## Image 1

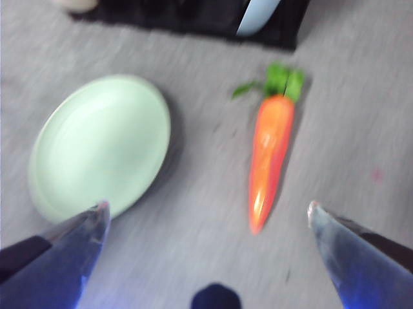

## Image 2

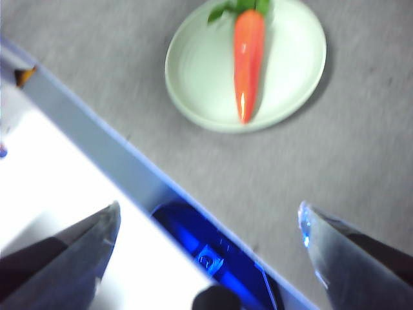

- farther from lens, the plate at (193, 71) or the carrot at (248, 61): The plate.
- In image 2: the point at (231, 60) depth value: 38.7 centimetres.
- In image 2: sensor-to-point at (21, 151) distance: 41.8 centimetres.
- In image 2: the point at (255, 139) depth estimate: 35.0 centimetres.
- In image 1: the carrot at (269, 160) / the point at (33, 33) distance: 50.9 centimetres.
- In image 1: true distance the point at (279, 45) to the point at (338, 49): 7.1 centimetres.
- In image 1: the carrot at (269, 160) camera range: 30.2 centimetres.
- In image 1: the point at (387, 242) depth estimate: 9.6 centimetres.
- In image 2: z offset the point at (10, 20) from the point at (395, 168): 21.1 centimetres.
